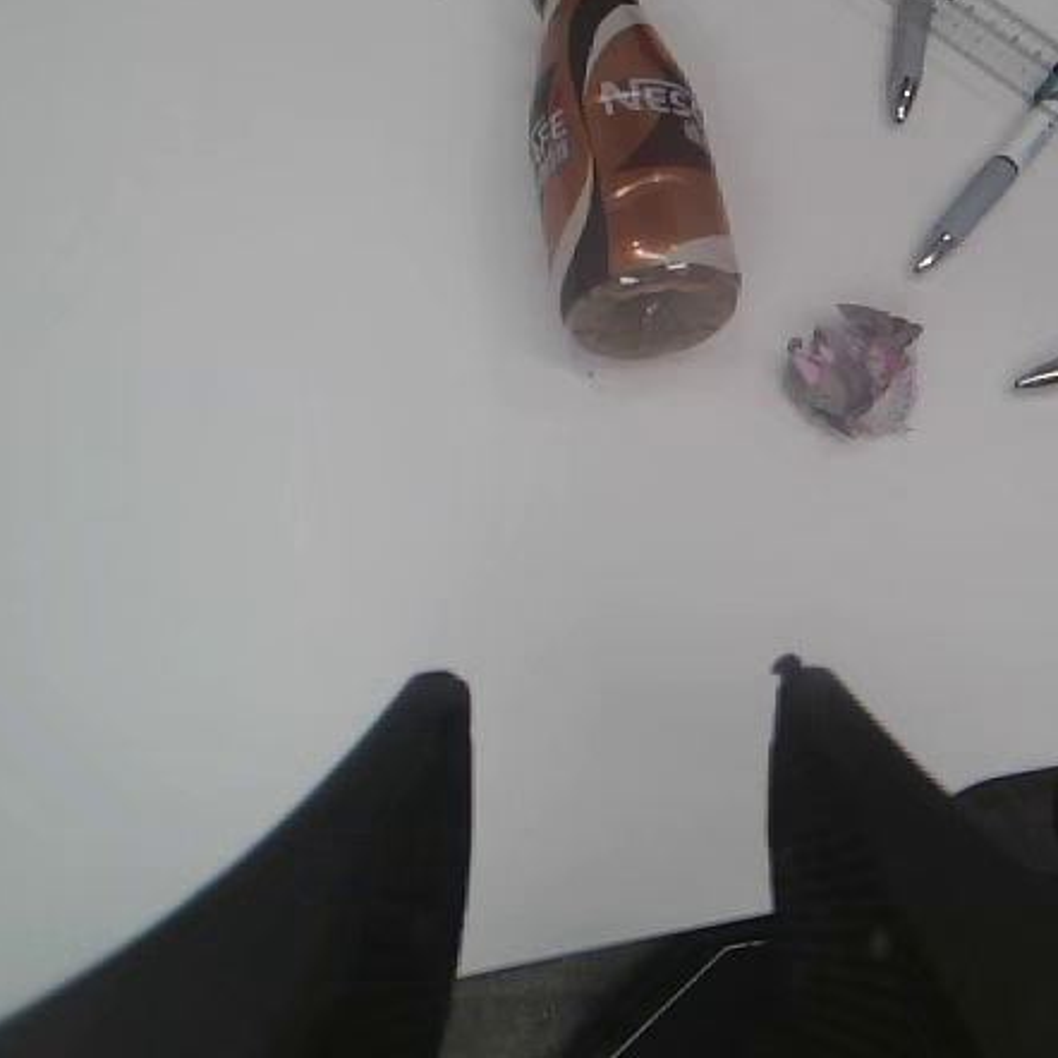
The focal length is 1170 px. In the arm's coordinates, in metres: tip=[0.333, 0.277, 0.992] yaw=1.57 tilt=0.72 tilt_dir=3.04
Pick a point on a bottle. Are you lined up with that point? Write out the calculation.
Bottle: pixel (625, 149)
Where the gripper would land if lowered vertically: (537, 830)
Gap right in the image ≈ 0.020 m
Gap up in the image ≈ 0.191 m
Image right, in the arm's axes = (cos(yaw), sin(yaw)) = (cos(1.57), sin(1.57)) = (0.001, 1.000)
Image up, in the arm's axes = (-sin(yaw), cos(yaw)) = (-1.000, 0.001)
Move = gap right · image right + gap up · image up = 0.020 · (0.001, 1.000) + 0.191 · (-1.000, 0.001) = (-0.191, 0.020) m
New position = tip + move = (0.333, 0.277) + (-0.191, 0.020) = (0.142, 0.297) m
Length of the move = √((-0.191)² + 0.020²) = 0.192 m
Lined up (within 0.02 m)? 0.192 ≥ 0.02, so no
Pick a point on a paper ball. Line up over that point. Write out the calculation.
Paper ball: pixel (858, 367)
Where the gripper would land if lowered vertically: (537, 830)
Gap right in the image ≈ 0.098 m
Gap up in the image ≈ 0.140 m
Image right, in the arm's axes = (cos(yaw), sin(yaw)) = (cos(1.57), sin(1.57)) = (0.001, 1.000)
Image up, in the arm's axes = (-sin(yaw), cos(yaw)) = (-1.000, 0.001)
Move = gap right · image right + gap up · image up = 0.098 · (0.001, 1.000) + 0.140 · (-1.000, 0.001) = (-0.140, 0.098) m
New position = tip + move = (0.333, 0.277) + (-0.140, 0.098) = (0.193, 0.375) m
Length of the move = √((-0.140)² + 0.098²) = 0.171 m
Lined up already (within 0.02 m)? 0.171 ≥ 0.02, so no
